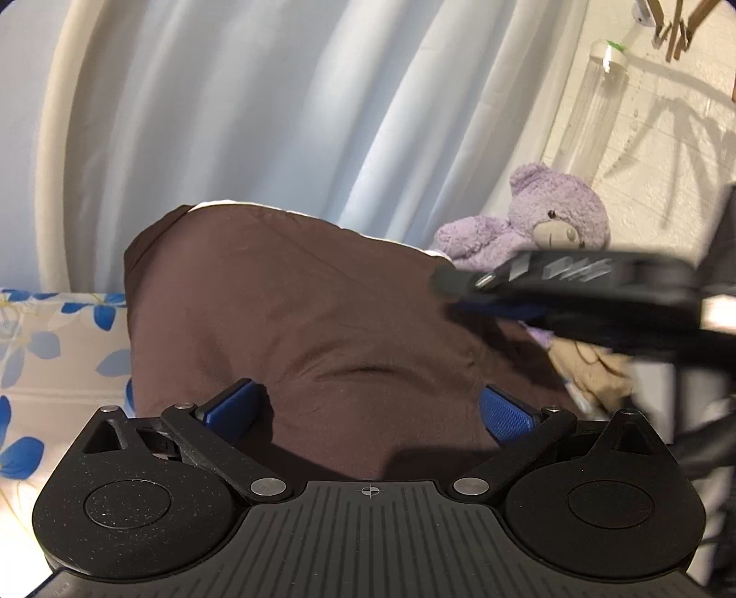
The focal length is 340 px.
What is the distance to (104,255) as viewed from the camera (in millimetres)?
365

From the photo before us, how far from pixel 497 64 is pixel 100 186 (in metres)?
0.633

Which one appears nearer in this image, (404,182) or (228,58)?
(228,58)

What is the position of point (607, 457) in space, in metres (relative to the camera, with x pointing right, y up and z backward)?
(0.056, -0.036, -0.061)

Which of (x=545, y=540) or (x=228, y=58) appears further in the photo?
(x=228, y=58)

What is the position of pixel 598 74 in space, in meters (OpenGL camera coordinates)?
(0.442, 0.441, -0.439)

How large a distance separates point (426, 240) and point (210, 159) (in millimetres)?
414

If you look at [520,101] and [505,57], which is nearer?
[505,57]

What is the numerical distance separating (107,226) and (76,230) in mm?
47

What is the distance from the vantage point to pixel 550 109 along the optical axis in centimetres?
56.5

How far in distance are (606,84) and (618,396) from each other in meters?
0.562

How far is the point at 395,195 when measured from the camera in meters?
0.552

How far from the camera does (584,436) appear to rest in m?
0.078

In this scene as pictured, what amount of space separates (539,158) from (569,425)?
27.76 inches

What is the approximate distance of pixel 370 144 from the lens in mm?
483

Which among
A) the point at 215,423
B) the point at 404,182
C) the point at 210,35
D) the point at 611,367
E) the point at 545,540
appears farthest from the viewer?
the point at 404,182

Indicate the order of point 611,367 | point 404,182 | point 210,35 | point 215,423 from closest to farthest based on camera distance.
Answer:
point 215,423 → point 210,35 → point 611,367 → point 404,182

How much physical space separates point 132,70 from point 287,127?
0.226 m

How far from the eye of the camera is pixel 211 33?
0.276m

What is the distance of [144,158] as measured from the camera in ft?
1.081

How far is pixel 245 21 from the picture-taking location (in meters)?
0.285

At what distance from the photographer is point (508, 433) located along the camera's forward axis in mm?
107

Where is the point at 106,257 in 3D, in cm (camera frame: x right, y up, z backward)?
(-35.6, 6.3, -36.8)
